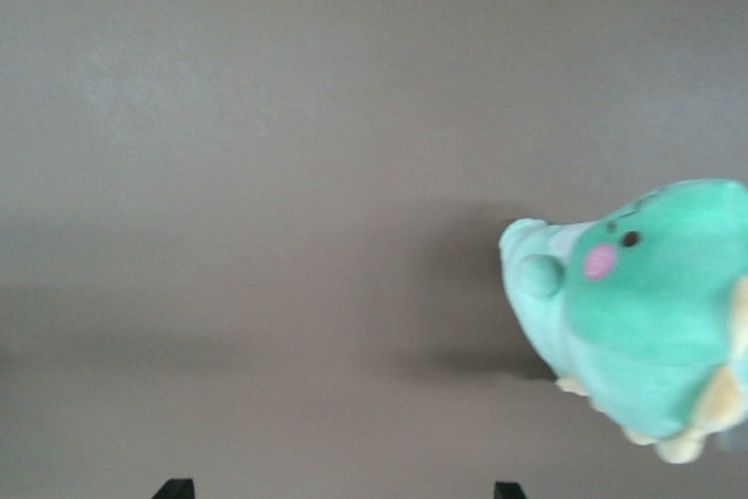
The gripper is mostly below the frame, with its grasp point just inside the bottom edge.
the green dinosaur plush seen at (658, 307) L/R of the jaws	right
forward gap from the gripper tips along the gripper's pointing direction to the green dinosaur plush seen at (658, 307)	5.9 centimetres
